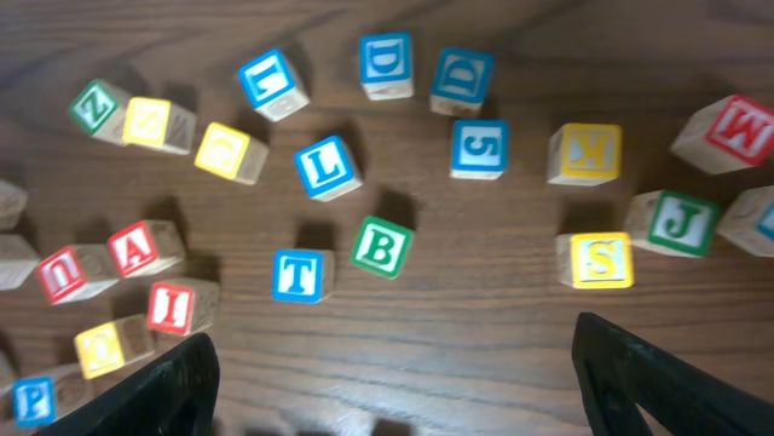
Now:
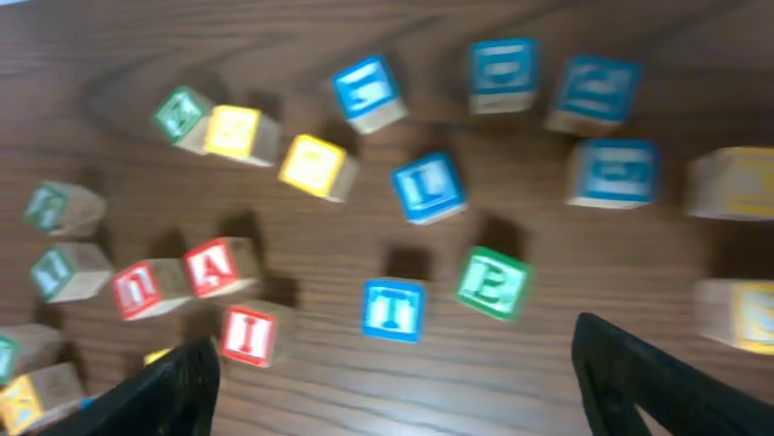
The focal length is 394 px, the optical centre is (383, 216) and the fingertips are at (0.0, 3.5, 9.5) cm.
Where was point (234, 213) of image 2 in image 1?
[156, 199]
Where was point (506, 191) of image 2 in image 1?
[399, 168]
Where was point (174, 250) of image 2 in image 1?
[100, 236]
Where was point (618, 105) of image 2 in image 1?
[475, 90]
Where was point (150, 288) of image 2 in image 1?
[75, 272]
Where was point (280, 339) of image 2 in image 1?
[202, 310]
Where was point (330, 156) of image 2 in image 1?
[237, 143]
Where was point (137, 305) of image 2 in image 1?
[63, 289]
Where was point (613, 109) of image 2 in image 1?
[473, 93]
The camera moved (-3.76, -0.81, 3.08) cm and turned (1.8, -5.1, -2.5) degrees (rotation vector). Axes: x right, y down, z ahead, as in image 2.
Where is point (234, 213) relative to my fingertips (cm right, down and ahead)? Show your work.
Match in image 1: (156, 199)
Lens distortion: small
Without the rotation = (156, 199) rotated by (-1.8, 5.1, 2.5) degrees = (201, 203)
Shift in x = 201 - 234 = -33 px
Pixels from centre = 201 - 383 = -182 px
Depth = (focal length * move right - pixels from centre * move ahead) / shift = (394 * (-3.76) - (-182) * 3.08) / (-33) = (-1481.44 - (-560.56)) / (-33) = -920.88 / (-33) = 27.9 cm
Right of the camera = (x - centre x) * depth / focal length = (234 - 383) * 27.9 / 394 = -10.6 cm
Down from the camera = (y - centre y) * depth / focal length = (213 - 216) * 27.9 / 394 = -0.2 cm
Offset = (right, down, depth) - fingertips = (-10.6, -0.2, 27.9) - (0.0, 3.5, 9.5) = (-10.6, -3.7, 18.4) cm
Between the fingers? no
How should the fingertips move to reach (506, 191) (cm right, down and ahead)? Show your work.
Match in image 1: (399, 168)
Lens distortion: small
Without the rotation = (399, 168) rotated by (-1.8, 5.1, 2.5) degrees = (436, 182)
Shift in x = 436 - 506 = -70 px
Pixels from centre = 436 - 383 = 53 px
Depth = (focal length * move right - pixels from centre * move ahead) / shift = (394 * (-3.76) - 53 * 3.08) / (-70) = (-1481.44 - 163.24) / (-70) = -1644.68 / (-70) = 23.5 cm
Right of the camera = (x - centre x) * depth / focal length = (506 - 383) * 23.5 / 394 = 7.3 cm
Down from the camera = (y - centre y) * depth / focal length = (191 - 216) * 23.5 / 394 = -1.5 cm
Offset = (right, down, depth) - fingertips = (7.3, -1.5, 23.5) - (0.0, 3.5, 9.5) = (7.3, -5.0, 14.0) cm
Between the fingers? no
